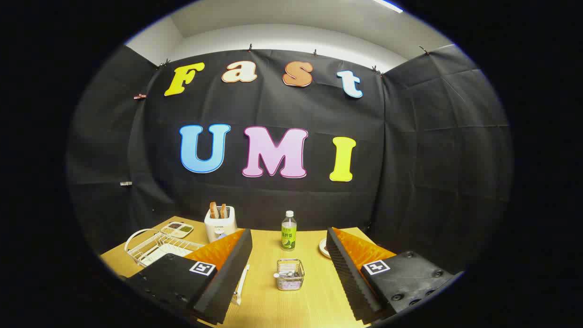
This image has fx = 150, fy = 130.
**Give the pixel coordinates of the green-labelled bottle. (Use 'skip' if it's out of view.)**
(288, 231)

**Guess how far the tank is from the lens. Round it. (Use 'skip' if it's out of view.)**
skip

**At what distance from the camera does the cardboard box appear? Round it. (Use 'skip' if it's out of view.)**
skip

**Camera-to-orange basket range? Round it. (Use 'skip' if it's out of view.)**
skip

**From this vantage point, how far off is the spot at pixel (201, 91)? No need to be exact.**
The depth of the spot at pixel (201, 91) is 725 mm.

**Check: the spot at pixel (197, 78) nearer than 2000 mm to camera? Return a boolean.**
True

